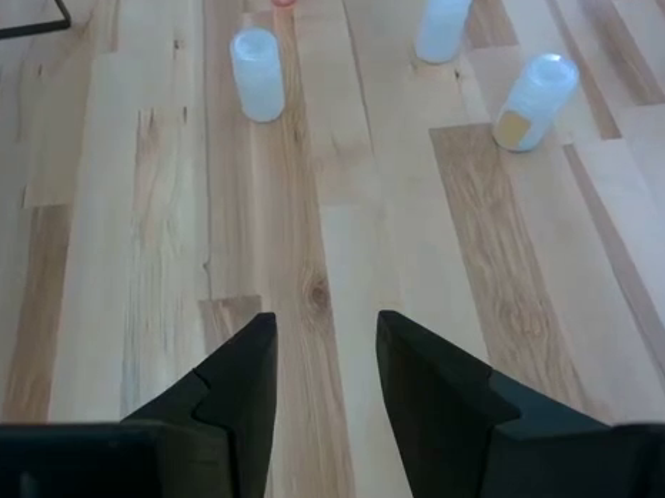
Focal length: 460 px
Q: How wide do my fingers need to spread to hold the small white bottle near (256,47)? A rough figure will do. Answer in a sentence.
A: The small white bottle near (256,47) has a width of 3 cm.
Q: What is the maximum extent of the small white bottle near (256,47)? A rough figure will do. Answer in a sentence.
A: In the real world, the longest dimension of the small white bottle near (256,47) is about 6 cm.
